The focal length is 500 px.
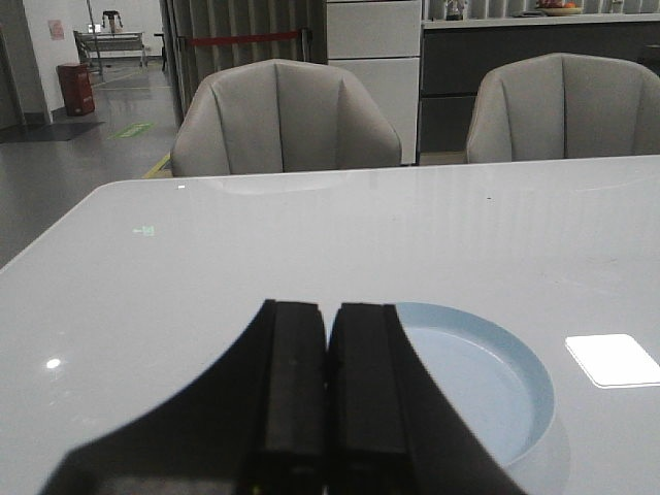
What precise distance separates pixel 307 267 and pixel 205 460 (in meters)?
0.495

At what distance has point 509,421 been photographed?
34.1cm

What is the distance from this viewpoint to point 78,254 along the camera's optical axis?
61.0 cm

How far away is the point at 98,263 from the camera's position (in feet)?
1.915

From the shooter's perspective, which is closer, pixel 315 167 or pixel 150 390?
pixel 150 390

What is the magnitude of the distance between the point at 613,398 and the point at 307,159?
866 mm

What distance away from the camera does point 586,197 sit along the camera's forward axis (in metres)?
0.728

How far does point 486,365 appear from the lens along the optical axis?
0.396 meters

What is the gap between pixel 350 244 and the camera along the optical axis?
60.8 centimetres

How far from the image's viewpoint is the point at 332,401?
0.293ft

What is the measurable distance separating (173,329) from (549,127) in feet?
2.994

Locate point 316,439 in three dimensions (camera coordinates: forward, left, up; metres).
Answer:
(0.073, 0.002, -0.031)

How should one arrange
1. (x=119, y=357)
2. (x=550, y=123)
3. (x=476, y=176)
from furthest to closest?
(x=550, y=123) → (x=476, y=176) → (x=119, y=357)

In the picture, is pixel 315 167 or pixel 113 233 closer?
pixel 113 233

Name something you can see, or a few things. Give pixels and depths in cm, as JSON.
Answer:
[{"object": "plate", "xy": [485, 376], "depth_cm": 38.3}]

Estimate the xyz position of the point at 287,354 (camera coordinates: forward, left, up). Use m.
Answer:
(0.093, 0.008, -0.024)

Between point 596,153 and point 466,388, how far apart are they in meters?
0.869

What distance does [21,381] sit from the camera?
15.56 inches
